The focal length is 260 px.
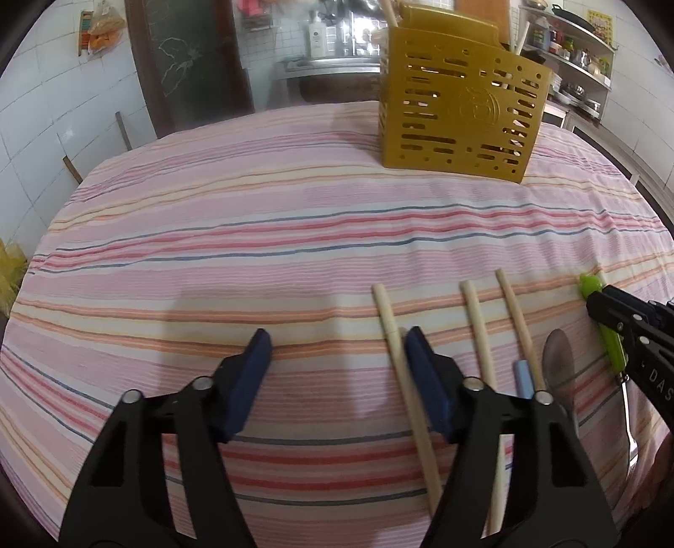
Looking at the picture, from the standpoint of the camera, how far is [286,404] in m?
0.10

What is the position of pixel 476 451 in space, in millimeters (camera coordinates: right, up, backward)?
(35, -46, -46)

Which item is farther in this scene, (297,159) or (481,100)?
(297,159)

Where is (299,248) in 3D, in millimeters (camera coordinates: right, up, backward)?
(-23, 12, -158)

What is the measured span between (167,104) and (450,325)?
1.74m

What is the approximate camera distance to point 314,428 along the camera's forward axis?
94mm

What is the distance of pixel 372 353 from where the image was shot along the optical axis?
0.12m

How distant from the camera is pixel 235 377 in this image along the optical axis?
0.08m

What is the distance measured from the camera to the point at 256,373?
0.09 m

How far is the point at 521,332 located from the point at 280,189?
193mm

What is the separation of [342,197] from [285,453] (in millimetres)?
165

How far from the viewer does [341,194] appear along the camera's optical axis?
189 mm

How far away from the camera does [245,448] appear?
3.46 inches

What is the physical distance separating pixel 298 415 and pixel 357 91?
41.46 inches

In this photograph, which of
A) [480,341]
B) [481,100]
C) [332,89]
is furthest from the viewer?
[332,89]

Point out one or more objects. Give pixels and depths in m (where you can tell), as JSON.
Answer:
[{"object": "spoon", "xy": [558, 362]}, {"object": "yellow slotted utensil caddy", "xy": [458, 113], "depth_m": 0.171}]

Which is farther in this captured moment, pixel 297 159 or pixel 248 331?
pixel 297 159

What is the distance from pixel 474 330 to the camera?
0.385 ft
